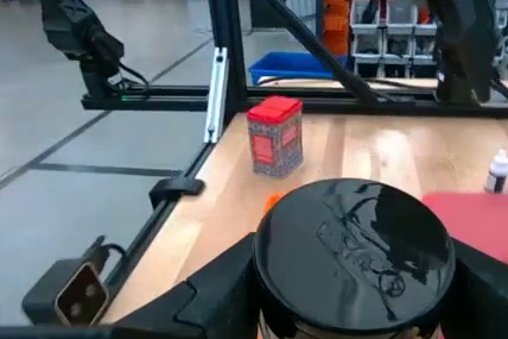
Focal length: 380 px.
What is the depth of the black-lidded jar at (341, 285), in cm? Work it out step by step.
True size ≈ 3.9 cm
Opposite edges: (261, 286), (449, 284)
Apparent size = √((449 − 261)² + (286 − 284)²) = 188 px
Distance from the camera = focal length × true size ÷ apparent size = 380 × 3.9 ÷ 188 = 7.9 cm
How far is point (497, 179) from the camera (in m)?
0.43
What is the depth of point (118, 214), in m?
1.81
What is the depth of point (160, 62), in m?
3.37
